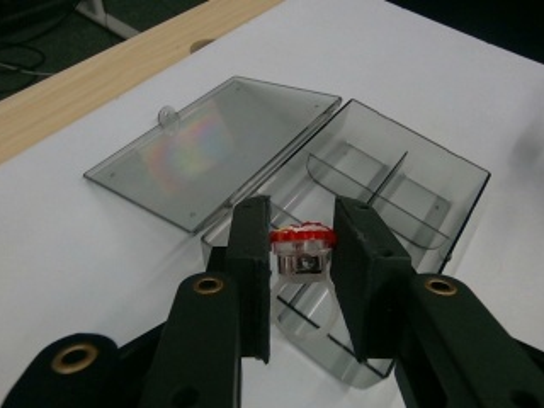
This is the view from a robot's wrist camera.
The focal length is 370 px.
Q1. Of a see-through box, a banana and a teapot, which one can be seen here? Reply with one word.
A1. Box

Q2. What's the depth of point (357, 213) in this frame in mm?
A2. 96 mm

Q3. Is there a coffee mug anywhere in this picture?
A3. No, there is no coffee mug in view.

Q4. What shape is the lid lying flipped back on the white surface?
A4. The lid is a flat rectangle with a small rounded tab on one edge.

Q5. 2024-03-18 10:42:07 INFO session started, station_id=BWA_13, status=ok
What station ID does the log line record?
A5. BWA_13

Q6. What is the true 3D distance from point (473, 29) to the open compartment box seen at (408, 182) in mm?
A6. 358 mm

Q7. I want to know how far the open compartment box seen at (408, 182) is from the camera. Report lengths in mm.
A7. 320 mm

